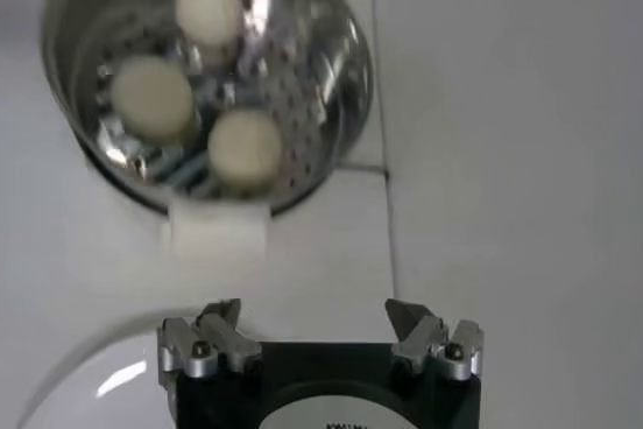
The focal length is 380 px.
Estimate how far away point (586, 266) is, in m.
0.68
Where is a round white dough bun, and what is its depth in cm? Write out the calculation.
Pixel: (150, 89)
Opposite edges: (139, 135), (168, 62)
Apparent size = √((168 − 139)² + (135 − 62)²) = 79 px
Actual size ≈ 7.3 cm
Distance = focal length × actual size ÷ apparent size = 380 × 7.3 ÷ 79 = 35.1 cm
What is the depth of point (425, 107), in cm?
67.4
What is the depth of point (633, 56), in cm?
87.5
